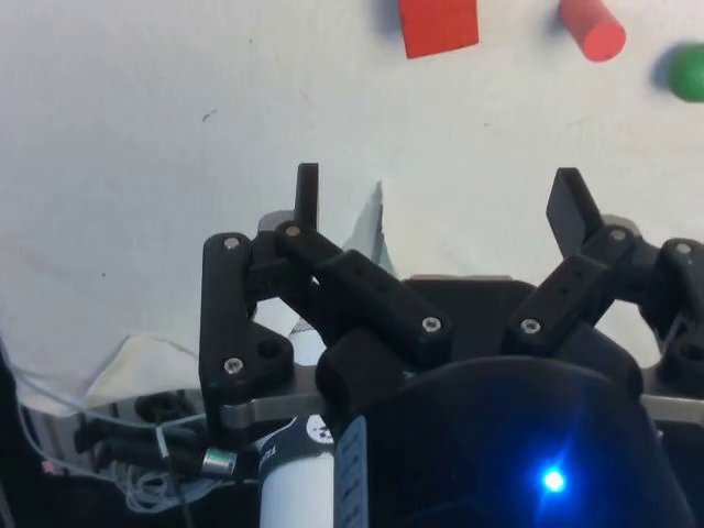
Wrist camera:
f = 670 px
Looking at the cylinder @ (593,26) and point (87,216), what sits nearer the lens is the cylinder @ (593,26).
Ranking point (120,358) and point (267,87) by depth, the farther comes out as point (120,358).
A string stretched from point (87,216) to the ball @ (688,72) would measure 50.8cm.
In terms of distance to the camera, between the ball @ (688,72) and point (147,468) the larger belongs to point (147,468).
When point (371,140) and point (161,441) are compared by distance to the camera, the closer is point (371,140).
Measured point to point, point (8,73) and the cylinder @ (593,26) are 42.4cm apart.
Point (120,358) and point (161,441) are 15.4cm apart.
